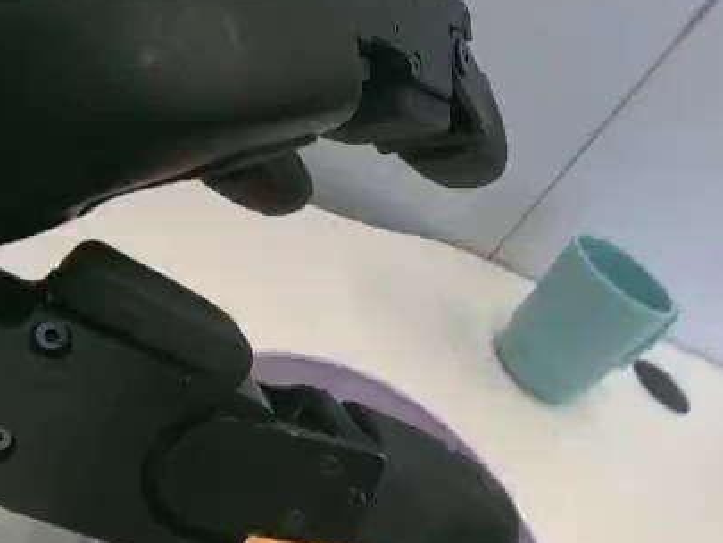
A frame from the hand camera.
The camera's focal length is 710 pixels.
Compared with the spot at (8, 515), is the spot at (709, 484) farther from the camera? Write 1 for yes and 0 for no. 1
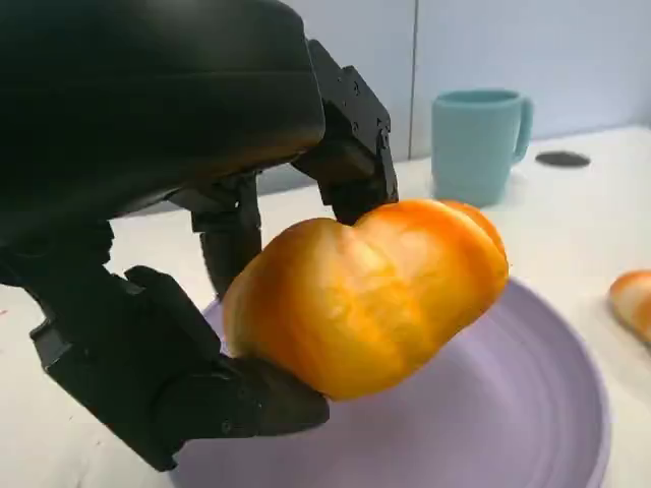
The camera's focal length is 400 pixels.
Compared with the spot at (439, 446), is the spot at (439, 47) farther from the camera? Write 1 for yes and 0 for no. 1
